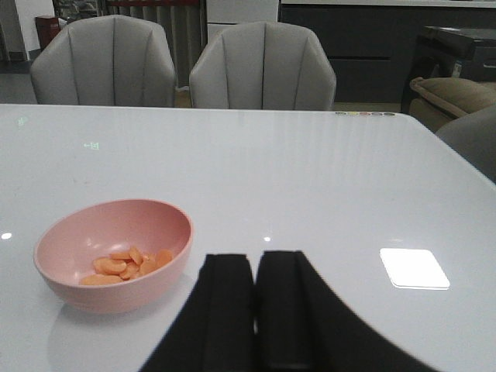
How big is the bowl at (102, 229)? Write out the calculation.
Physical span ≈ 12.7 cm
Edge pixels: (34, 256), (187, 256)
Span in pixels = 187 - 34 = 153 px
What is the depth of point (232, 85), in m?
1.300
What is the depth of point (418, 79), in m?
1.629
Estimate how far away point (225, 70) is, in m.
1.283
